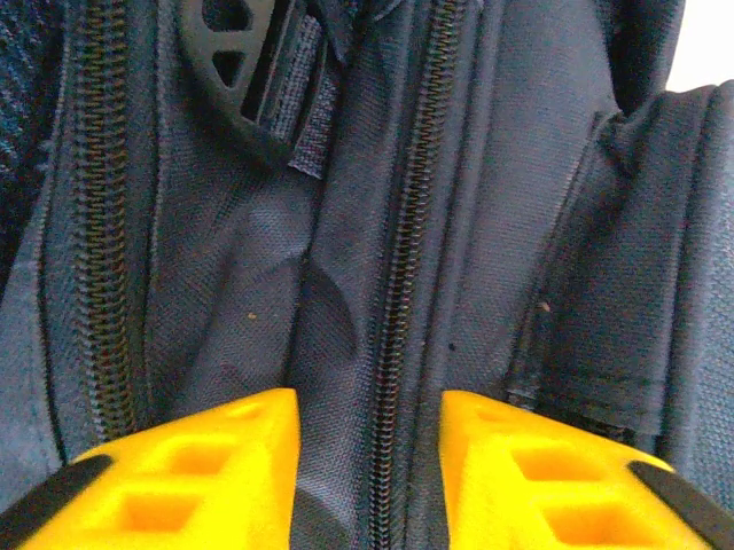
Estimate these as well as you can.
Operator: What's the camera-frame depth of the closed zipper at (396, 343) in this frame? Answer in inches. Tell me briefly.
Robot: Roughly 3.4 inches from the viewpoint.
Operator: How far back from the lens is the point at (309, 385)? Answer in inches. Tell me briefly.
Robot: 3.7 inches, roughly.
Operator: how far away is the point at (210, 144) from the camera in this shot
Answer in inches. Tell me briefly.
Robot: About 3.3 inches from the camera.
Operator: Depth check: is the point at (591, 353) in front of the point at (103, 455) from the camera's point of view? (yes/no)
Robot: no
